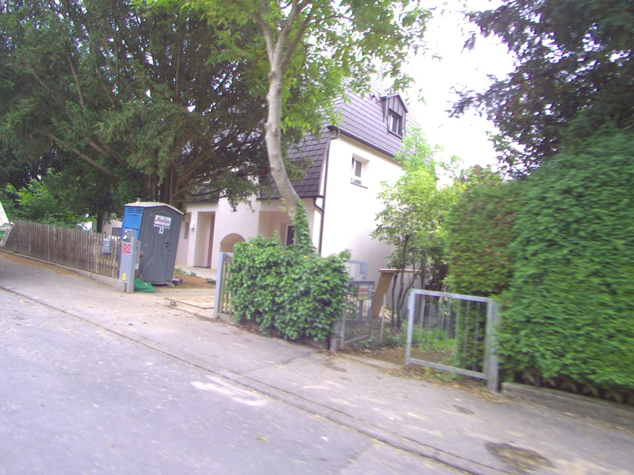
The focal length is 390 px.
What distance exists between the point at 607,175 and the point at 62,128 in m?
10.8

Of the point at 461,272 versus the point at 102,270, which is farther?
the point at 102,270

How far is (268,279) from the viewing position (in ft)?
20.6

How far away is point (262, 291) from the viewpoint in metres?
6.40

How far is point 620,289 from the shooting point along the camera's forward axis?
12.9ft

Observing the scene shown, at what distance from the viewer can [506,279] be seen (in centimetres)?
492

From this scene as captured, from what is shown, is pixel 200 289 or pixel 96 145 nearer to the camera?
pixel 200 289

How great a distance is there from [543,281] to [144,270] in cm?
928

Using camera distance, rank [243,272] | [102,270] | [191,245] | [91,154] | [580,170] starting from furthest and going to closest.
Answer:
[191,245] → [91,154] → [102,270] → [243,272] → [580,170]

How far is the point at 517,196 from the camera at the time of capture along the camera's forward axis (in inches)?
195

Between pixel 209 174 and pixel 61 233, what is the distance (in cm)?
445

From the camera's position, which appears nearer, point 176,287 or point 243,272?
point 243,272

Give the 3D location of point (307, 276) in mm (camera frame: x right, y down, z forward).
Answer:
(-143, 574, 5871)

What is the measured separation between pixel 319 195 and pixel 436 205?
209 inches

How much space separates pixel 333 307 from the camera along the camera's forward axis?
5947 millimetres

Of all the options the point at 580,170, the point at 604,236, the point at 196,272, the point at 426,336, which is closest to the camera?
the point at 604,236

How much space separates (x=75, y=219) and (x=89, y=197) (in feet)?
10.3

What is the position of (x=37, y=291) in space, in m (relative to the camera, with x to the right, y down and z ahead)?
(-5.36, 1.01, 7.52)

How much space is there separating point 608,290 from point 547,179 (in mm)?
1424

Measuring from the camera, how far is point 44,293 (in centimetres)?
740

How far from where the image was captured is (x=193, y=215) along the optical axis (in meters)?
20.6

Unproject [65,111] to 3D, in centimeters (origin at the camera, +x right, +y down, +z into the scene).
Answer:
(-689, -334, 1087)

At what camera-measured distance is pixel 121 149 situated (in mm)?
11388
